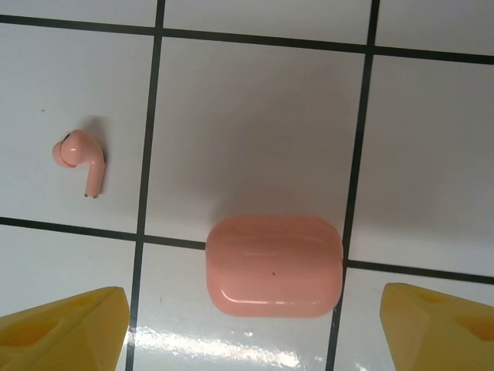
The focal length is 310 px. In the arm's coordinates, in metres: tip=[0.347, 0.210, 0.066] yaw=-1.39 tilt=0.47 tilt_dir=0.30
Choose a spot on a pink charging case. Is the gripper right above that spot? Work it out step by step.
Pink charging case: at (274, 265)
Spot straight below the gripper: (258, 271)
Offset right in the picture ~ 0.008 m
Offset up in the picture ~ 0.003 m
Picture right, in the arm's axes = (cos(yaw), sin(yaw)) = (cos(-1.39), sin(-1.39)) = (0.180, -0.984)
Picture up, in the arm's axes = (-sin(yaw), cos(yaw)) = (0.984, 0.180)
Move = offset right * picture right + offset up * picture up = 0.008 * (0.180, -0.984) + 0.003 * (0.984, 0.180) = (0.004, -0.007) m
Target = tip + move = (0.347, 0.210) + (0.004, -0.007) = (0.351, 0.203) m
Distance to move = sqrt(0.004**2 + (-0.007)**2) = 0.008 m
Lined up (within 0.02 m)? 0.008 < 0.02, so yes
